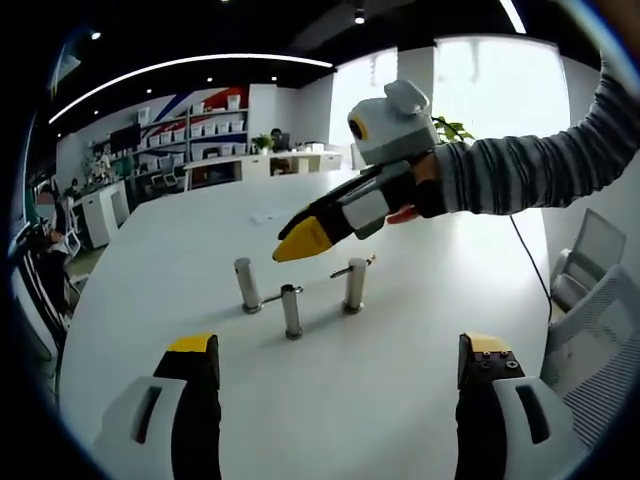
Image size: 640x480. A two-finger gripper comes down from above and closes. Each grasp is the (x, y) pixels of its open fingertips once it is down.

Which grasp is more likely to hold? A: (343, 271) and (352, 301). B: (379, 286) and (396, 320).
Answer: A

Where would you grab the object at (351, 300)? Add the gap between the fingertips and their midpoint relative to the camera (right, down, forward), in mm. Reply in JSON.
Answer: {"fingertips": [[315, 290], [379, 283]], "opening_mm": 74, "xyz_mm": [17, 47, 231]}

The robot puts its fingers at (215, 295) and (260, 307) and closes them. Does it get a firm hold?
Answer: No

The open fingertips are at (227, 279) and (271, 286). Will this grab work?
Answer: Yes

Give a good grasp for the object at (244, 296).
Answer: [[222, 291], [272, 278]]

